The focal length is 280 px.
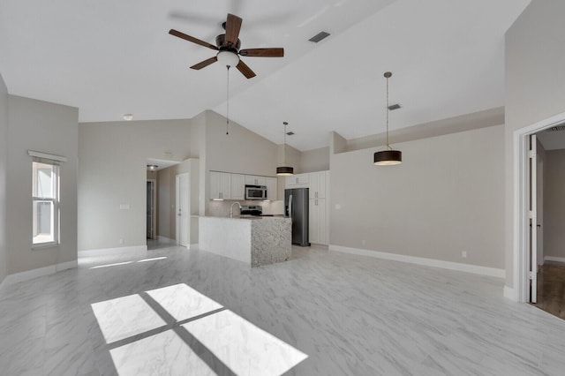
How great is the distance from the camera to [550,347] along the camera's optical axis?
7.98 feet

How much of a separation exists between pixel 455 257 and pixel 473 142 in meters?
2.17

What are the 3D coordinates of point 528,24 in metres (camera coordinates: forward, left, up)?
(3.35, -2.99, 1.99)

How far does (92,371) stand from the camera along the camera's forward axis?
204 centimetres

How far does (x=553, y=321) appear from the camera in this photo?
294cm

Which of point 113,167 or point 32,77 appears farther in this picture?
point 113,167

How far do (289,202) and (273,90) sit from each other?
11.6ft

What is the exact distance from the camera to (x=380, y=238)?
21.0ft

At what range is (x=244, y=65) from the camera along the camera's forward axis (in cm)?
366

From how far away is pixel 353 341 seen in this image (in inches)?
98.3

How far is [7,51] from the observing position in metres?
3.24

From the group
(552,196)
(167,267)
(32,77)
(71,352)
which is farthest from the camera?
(552,196)

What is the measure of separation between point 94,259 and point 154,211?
3.63 metres

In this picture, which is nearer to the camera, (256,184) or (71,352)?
(71,352)

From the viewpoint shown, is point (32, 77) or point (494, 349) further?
point (32, 77)

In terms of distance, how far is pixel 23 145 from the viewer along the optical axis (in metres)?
4.36

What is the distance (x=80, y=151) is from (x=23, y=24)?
12.8ft

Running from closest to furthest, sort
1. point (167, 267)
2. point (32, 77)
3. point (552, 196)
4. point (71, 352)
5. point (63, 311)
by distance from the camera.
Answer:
point (71, 352) < point (63, 311) < point (32, 77) < point (167, 267) < point (552, 196)

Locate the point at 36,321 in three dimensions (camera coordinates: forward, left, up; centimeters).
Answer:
(290, 259, -141)

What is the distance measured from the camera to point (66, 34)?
3.07 m

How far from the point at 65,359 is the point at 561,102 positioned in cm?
513

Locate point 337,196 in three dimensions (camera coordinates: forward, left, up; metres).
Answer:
(7.35, -1.47, -0.22)

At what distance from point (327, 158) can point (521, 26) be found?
5301 mm
